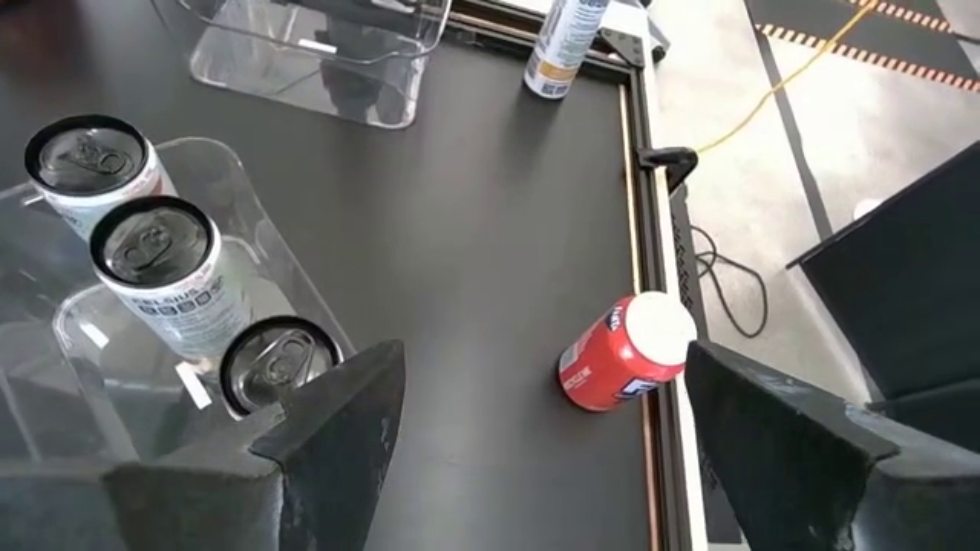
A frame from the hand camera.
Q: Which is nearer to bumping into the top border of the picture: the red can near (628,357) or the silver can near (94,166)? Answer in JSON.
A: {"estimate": "the silver can"}
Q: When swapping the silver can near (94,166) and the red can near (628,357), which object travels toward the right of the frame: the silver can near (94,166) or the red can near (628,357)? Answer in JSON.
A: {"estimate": "the silver can"}
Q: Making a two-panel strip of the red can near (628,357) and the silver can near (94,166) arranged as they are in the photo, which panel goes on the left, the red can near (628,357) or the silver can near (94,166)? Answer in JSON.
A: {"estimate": "the silver can"}
